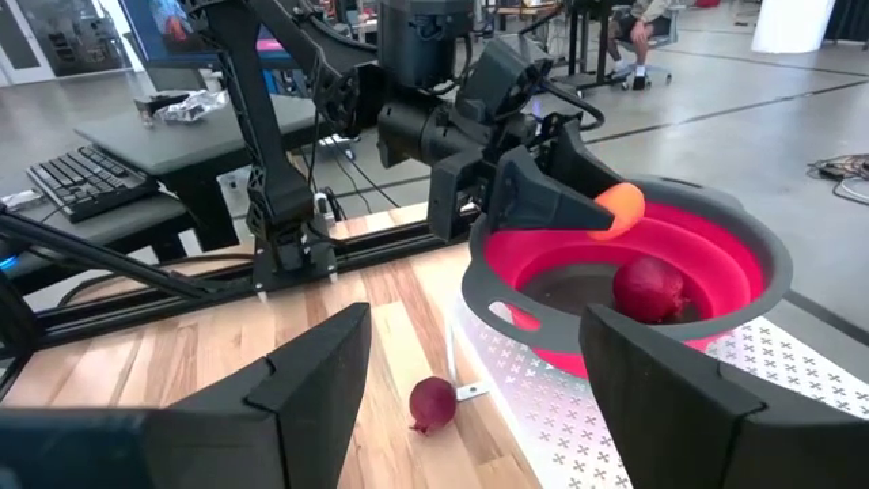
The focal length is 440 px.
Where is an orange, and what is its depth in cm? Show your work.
Location: (618, 205)
Endpoints: (602, 193), (626, 230)
Apparent size = √((626 − 602)² + (230 − 193)²) = 44 px
Real size ≈ 3.1 cm
Depth = focal length × real size / apparent size = 440 × 3.1 / 44 = 31.0 cm
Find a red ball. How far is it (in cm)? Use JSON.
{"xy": [656, 288], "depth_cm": 32.9}
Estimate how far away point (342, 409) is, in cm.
8.5
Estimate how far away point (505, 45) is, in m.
0.300
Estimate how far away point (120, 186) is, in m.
0.842
